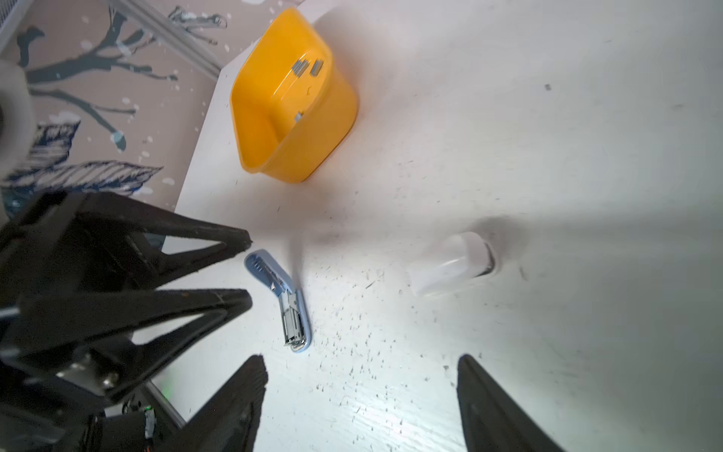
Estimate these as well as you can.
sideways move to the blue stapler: Left: 3.3 inches
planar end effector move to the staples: Left: 3.7 inches, up: 4.5 inches
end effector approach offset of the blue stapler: 6.0 inches
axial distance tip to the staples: 16.6 inches
